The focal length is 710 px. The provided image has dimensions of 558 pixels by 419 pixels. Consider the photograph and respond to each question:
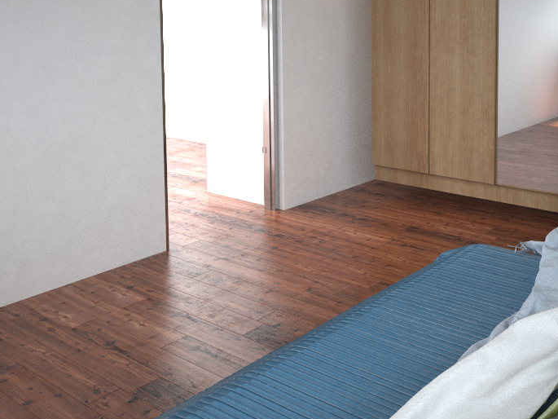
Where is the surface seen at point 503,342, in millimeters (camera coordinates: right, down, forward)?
(609, 354, 2024)

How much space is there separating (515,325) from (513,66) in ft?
7.49

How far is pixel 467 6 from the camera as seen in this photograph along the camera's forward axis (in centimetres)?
404

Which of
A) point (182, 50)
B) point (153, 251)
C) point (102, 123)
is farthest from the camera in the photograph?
point (182, 50)

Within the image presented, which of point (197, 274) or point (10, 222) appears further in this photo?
point (197, 274)

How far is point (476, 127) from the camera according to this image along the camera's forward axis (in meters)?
4.20

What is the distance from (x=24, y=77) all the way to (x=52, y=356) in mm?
1177

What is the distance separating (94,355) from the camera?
2857 mm

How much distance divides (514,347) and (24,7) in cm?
239

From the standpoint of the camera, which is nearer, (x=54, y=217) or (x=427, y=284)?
(x=427, y=284)

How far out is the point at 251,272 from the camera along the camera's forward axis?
361cm

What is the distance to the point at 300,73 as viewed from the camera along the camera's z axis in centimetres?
450

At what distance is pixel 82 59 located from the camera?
332cm

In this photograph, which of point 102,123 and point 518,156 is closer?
point 102,123

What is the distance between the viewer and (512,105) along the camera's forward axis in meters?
4.03

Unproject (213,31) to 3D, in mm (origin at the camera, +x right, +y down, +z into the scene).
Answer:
(-446, -1191, 4706)

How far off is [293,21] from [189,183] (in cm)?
156

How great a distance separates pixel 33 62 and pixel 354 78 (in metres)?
2.43

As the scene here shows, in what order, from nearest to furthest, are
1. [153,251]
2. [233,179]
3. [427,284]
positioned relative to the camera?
[427,284], [153,251], [233,179]

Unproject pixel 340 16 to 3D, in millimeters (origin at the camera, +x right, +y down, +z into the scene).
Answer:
(414, -1296, 4694)

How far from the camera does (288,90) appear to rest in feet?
14.6

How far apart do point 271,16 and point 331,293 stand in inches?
71.5

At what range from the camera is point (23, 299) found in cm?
338
